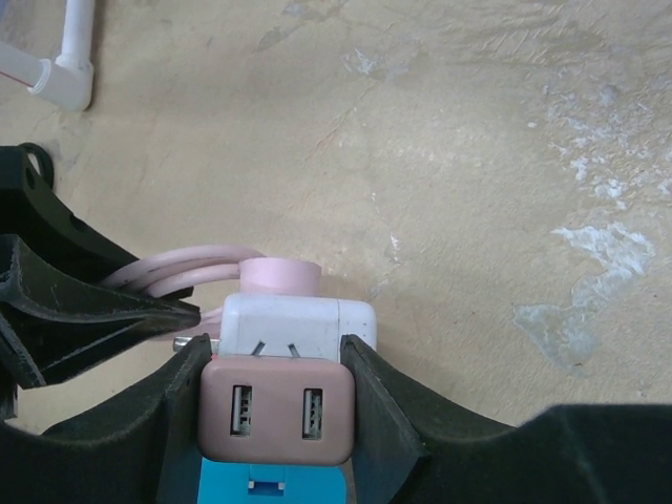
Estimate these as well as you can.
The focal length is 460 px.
Prompt: Measure the blue block at (313, 483) to the pink USB block at (276, 415), straight line.
Response: 8 centimeters

Prompt: What's the biggest dimension of the pink USB block at (276, 415)?
Response: 4 centimeters

Prompt: Which is at less depth: the pink USB block at (276, 415) or the blue block at (313, 483)?
Response: The pink USB block

Prompt: 1 centimeter wide hole, the pink USB block at (276, 415) pass or not
True or false?
Response: False

